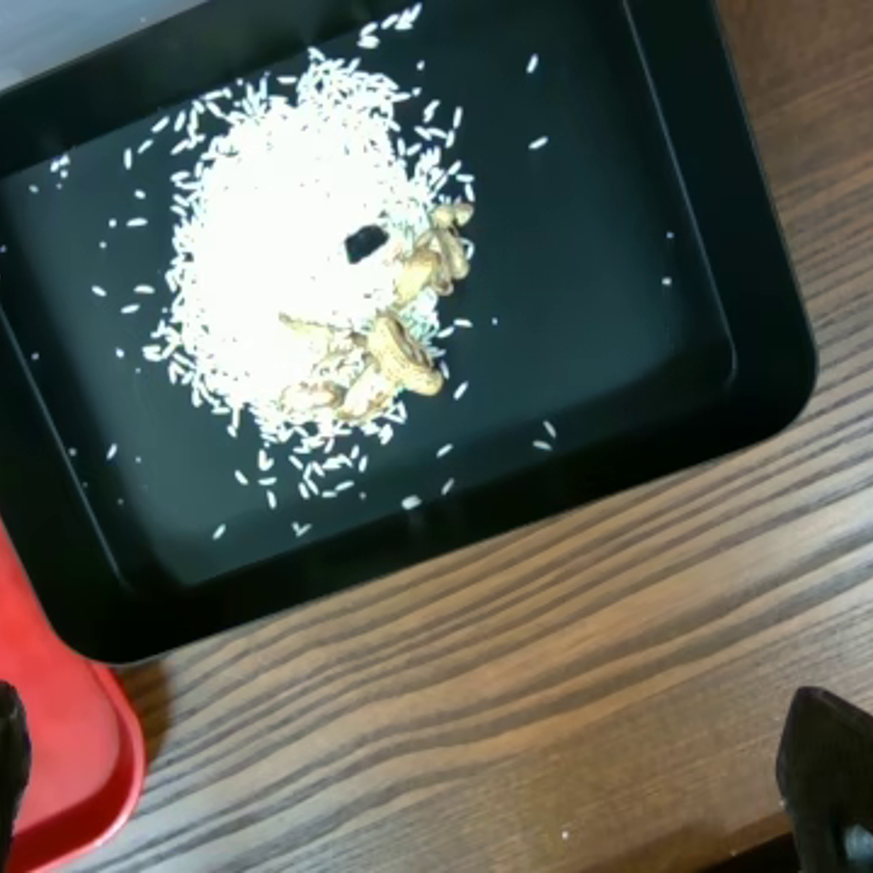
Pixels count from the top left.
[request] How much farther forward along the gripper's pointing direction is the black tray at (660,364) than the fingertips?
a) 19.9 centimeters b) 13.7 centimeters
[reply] a
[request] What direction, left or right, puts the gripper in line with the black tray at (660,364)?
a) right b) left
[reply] a
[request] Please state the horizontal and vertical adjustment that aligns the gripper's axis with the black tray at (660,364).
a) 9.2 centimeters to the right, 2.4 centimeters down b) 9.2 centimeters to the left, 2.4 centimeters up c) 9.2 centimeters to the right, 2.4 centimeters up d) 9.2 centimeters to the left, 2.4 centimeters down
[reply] a
